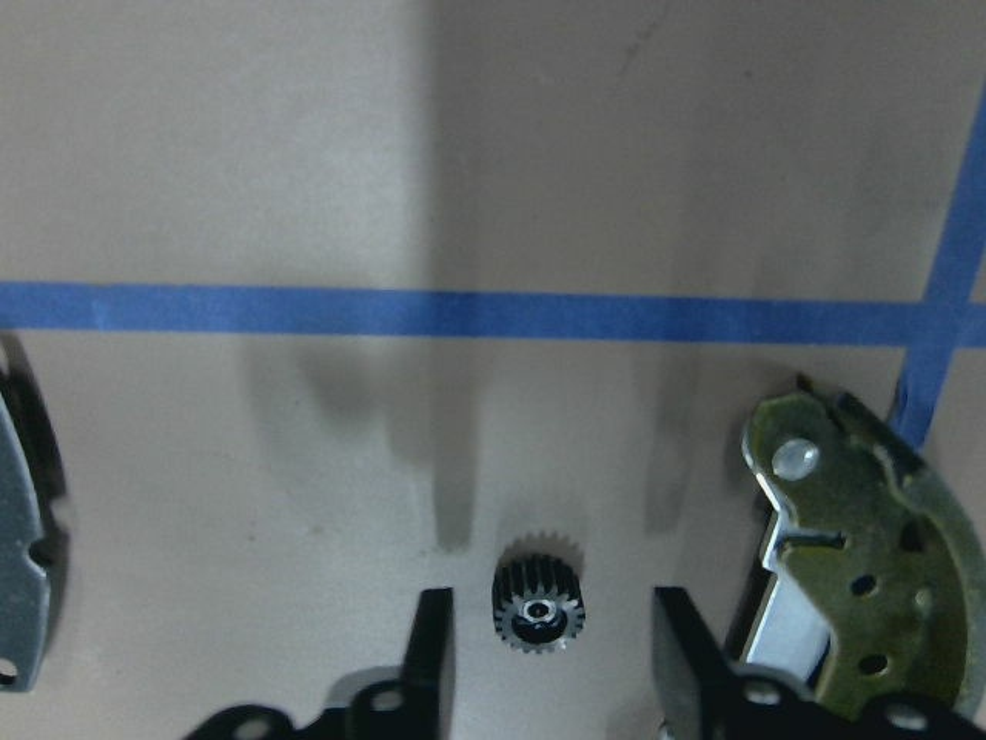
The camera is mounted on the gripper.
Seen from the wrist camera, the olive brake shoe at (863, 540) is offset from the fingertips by 6.6 cm right.
